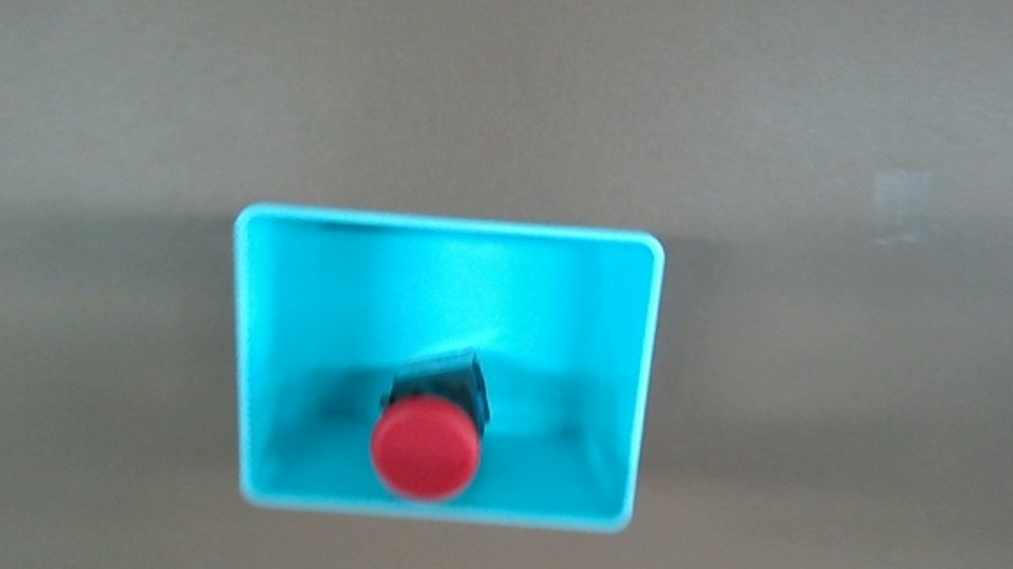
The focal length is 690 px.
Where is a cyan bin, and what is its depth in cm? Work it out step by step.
Position in the image: (621, 366)
Edges: (237, 353), (648, 384)
Size in pixels = sqrt((648 - 237)**2 + (384 - 353)**2) = 412 px
True size ~ 14.1 cm
Depth = focal length * true size / size in pixels = 690 * 14.1 / 412 = 23.6 cm
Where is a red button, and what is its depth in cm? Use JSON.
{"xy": [425, 447], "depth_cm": 23.2}
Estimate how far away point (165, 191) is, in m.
0.290
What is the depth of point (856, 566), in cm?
32.6
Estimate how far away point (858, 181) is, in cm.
28.5
